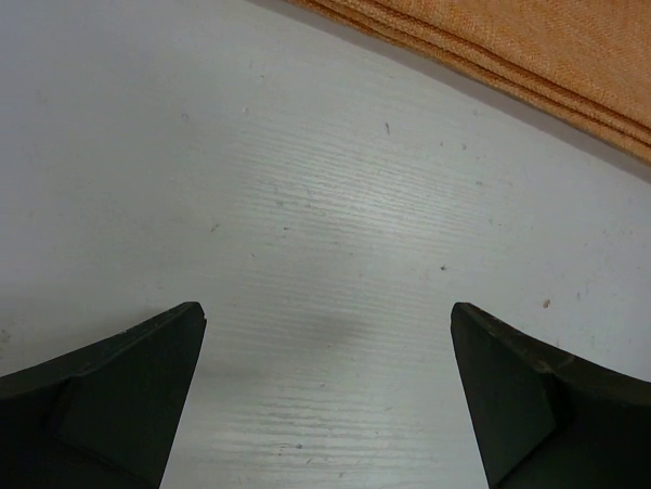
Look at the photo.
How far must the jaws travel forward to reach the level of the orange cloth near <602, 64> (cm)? Roughly 14.2 centimeters
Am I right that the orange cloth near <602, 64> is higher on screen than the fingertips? Yes
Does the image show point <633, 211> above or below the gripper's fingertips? Above
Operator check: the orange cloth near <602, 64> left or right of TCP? Right
